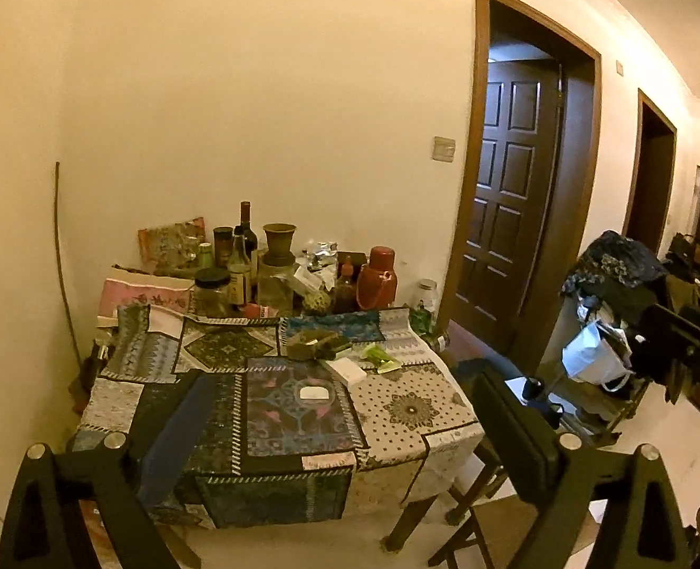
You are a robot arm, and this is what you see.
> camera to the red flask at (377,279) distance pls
79.6 cm
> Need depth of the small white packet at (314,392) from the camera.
58.3 cm
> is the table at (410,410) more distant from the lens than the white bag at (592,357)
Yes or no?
No
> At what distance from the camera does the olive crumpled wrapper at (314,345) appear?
65.7 cm
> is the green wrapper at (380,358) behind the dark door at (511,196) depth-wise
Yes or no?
No
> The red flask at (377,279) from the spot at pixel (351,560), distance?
90.5 cm
